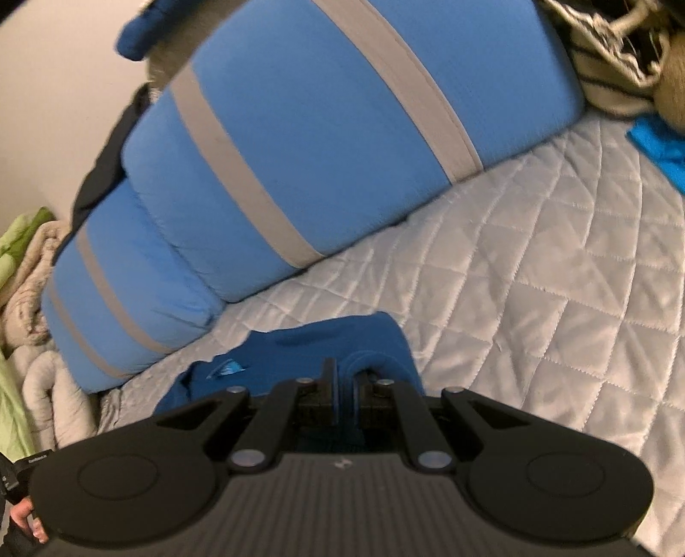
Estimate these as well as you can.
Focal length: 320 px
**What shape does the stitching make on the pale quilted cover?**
Diamonds

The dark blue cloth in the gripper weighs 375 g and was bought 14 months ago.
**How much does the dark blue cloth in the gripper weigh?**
375 g

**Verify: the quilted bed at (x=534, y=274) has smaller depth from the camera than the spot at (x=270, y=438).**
no

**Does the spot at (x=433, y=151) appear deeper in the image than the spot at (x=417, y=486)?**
yes

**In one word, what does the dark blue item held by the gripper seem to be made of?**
Fabric

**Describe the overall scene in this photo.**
A black gripper is holding up part of a dark blue cloth that lies on a pale quilted surface. Behind it are large blue cushions with greyish-beige stripes. Other soft items are piled at the left, and more things sit in the upper right corner.

